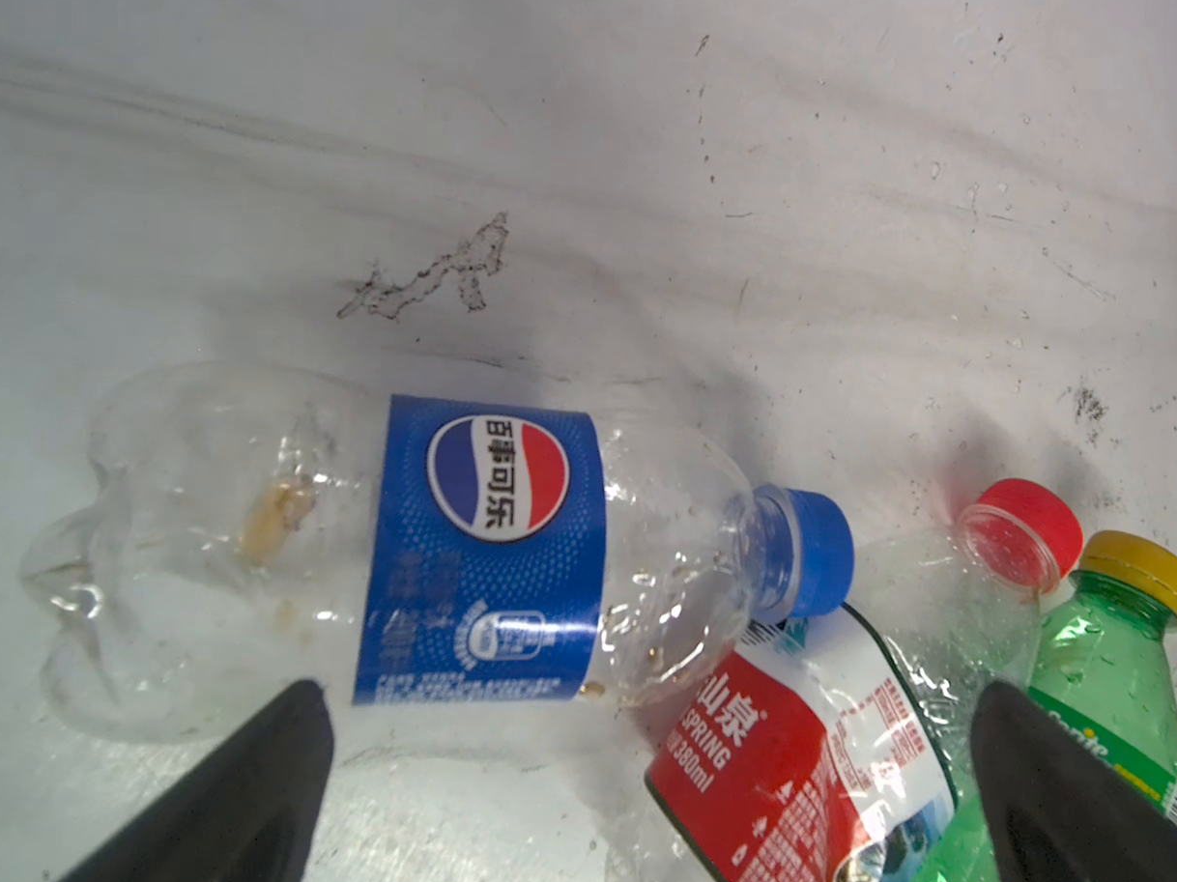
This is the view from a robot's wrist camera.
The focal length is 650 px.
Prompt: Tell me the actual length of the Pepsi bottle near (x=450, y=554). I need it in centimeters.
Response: 18.2cm

